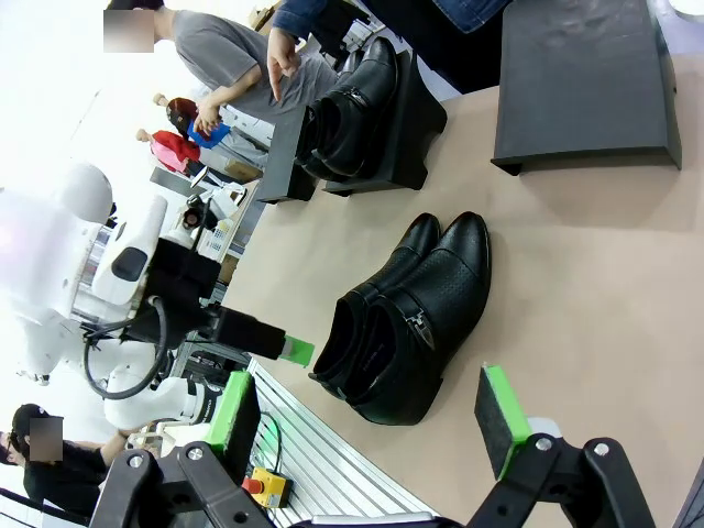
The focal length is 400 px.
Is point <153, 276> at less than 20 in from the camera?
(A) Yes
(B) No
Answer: A
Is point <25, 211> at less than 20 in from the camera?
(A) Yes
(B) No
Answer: A
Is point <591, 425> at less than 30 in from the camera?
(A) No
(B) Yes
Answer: B
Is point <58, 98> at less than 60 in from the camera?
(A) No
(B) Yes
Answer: A
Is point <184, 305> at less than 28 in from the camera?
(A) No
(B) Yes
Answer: B
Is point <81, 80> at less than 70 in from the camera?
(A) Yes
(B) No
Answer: B
